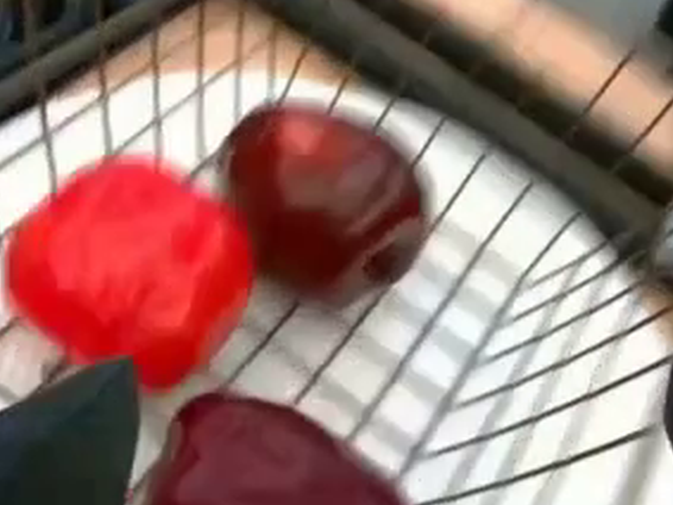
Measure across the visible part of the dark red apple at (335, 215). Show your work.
True size ≈ 7.5 cm
Opposite edges: (288, 102), (366, 289)
Size in pixels = sqrt((366 - 288)^2 + (289 - 102)^2) = 203 px
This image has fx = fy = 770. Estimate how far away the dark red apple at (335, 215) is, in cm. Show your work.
Distance = focal length * true size / size in pixels = 770 * 7.5 / 203 = 28.4 cm
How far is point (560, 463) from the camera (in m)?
0.308
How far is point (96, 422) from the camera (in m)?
0.091
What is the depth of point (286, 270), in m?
0.289
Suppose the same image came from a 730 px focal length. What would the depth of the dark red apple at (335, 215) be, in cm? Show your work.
Distance = focal length * true size / size in pixels = 730 * 7.5 / 203 = 27.0 cm
